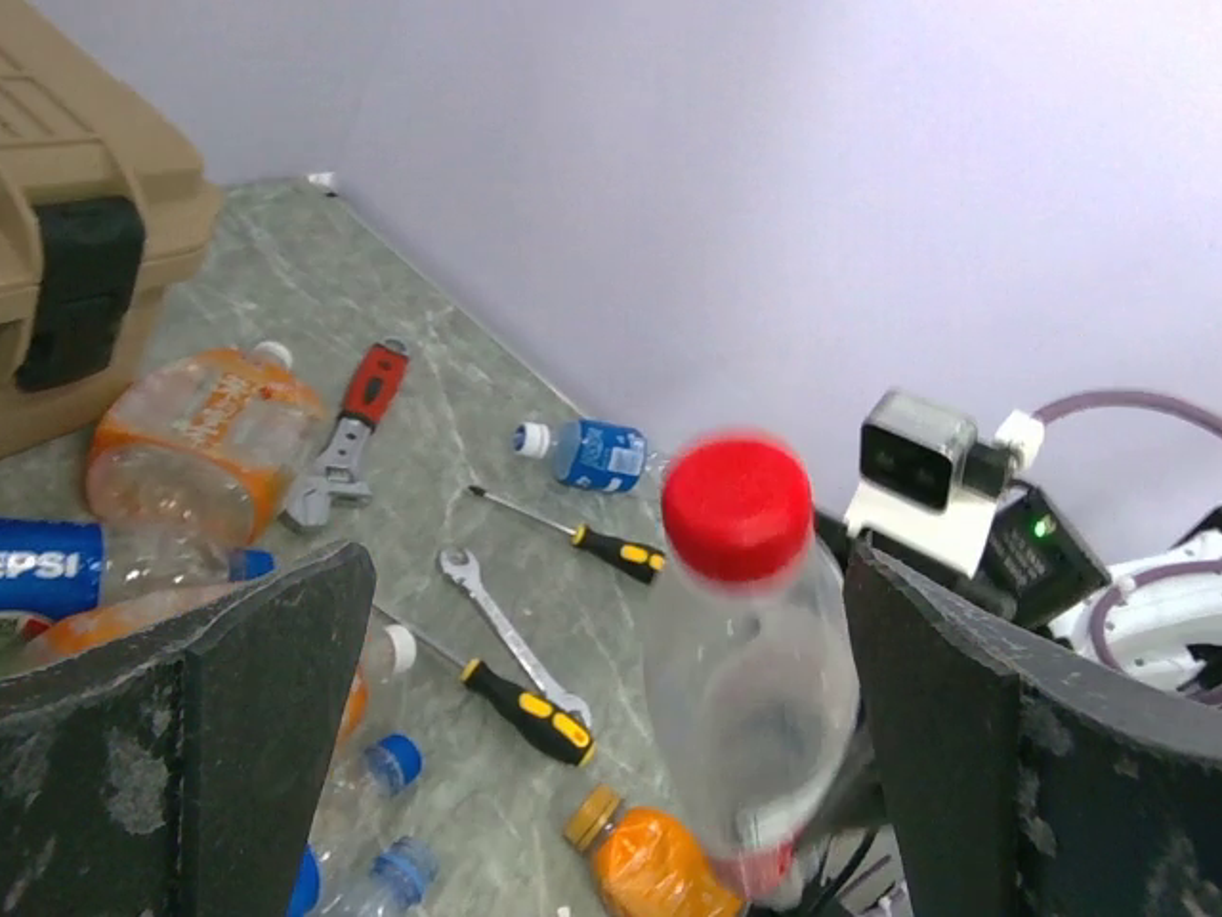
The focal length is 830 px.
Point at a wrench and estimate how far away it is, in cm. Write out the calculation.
Position in the image: (457, 562)
Edges: (446, 549), (591, 727)
Size in the image = sqrt((591 - 446)^2 + (727 - 549)^2) = 230 px
True size ≈ 17.1 cm
Depth = focal length * true size / size in the image = 830 * 17.1 / 230 = 61.7 cm
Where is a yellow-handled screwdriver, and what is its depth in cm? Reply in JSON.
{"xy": [636, 558], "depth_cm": 71.6}
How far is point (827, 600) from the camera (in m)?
0.20
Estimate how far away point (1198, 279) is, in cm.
64.4
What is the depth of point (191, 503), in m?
0.49
